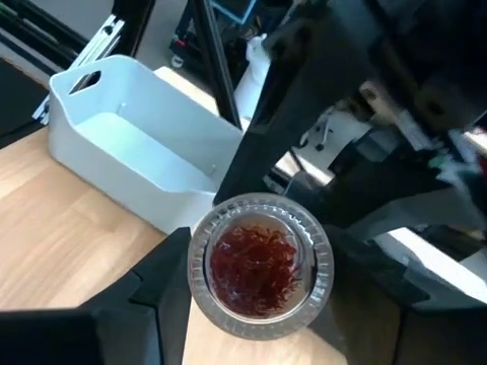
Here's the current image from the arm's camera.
fingertips to the small round jar ... 0.024 metres.
